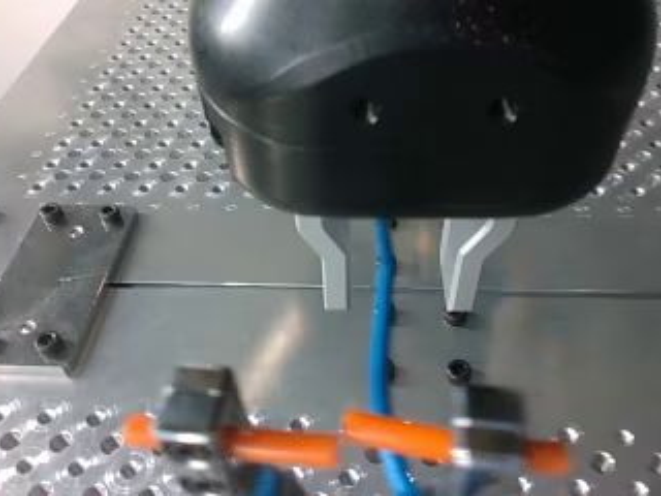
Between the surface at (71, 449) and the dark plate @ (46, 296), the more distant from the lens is the dark plate @ (46, 296).
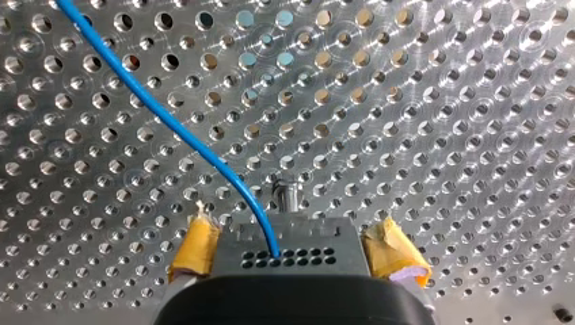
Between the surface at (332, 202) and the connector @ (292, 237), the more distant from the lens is the surface at (332, 202).
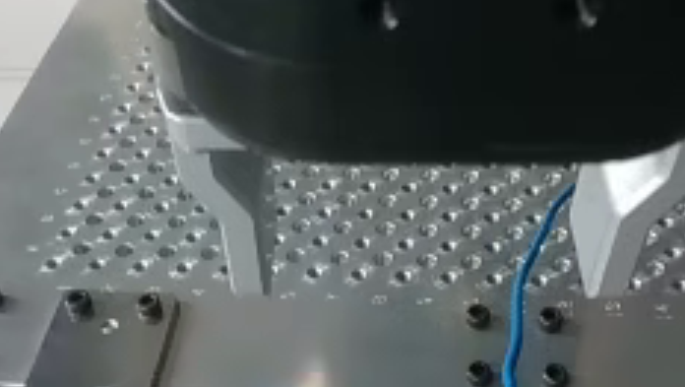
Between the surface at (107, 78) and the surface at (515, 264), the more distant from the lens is the surface at (107, 78).
